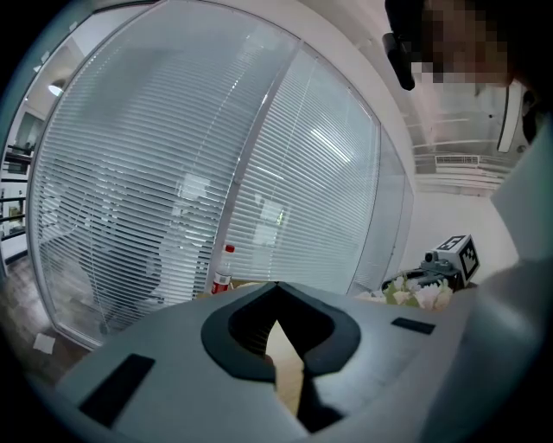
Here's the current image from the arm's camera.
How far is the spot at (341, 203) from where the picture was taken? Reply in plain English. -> I'd say 761 mm.
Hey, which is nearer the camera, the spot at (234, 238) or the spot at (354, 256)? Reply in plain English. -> The spot at (234, 238) sits closer.
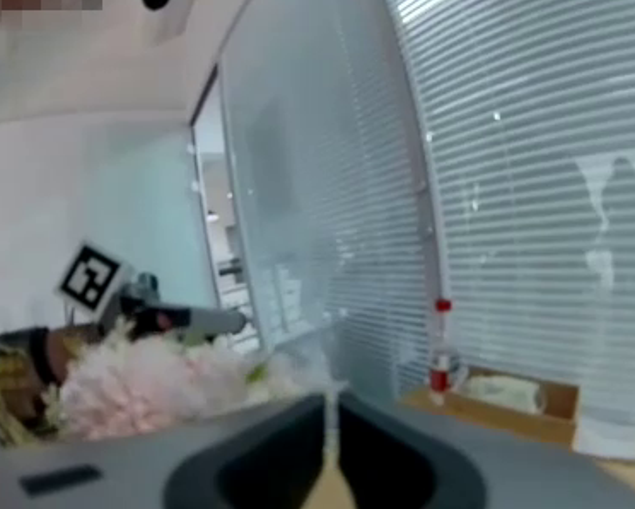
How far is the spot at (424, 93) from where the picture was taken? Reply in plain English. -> I'd say 490 mm.
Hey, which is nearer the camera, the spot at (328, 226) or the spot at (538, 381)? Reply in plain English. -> The spot at (538, 381) sits closer.
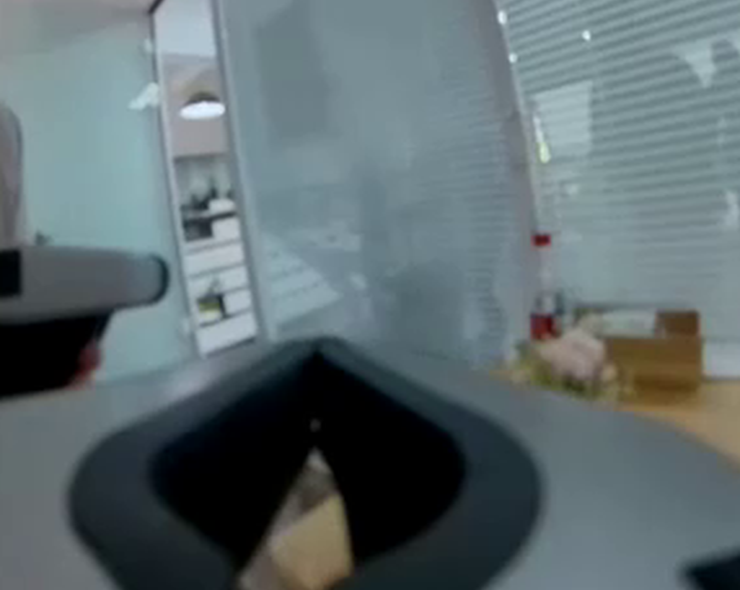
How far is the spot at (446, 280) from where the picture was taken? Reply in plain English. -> I'd say 929 mm.
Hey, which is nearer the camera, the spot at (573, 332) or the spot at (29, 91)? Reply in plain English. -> The spot at (573, 332) sits closer.
